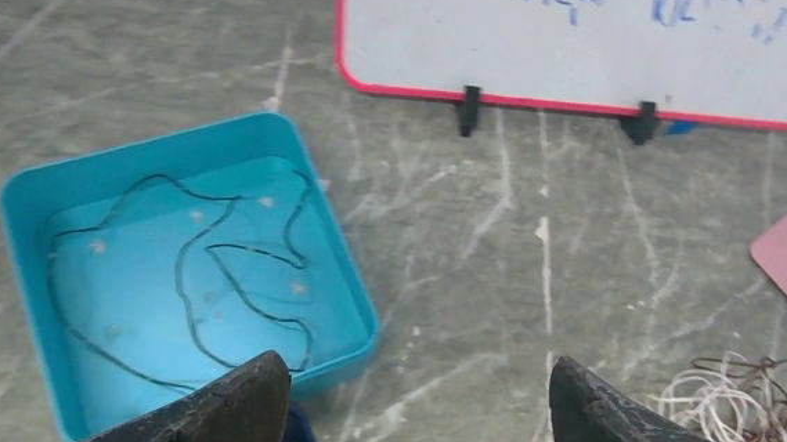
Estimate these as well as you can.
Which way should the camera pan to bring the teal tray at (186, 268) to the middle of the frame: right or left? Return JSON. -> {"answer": "left"}
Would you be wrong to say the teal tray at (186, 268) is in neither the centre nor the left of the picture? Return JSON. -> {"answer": "yes"}
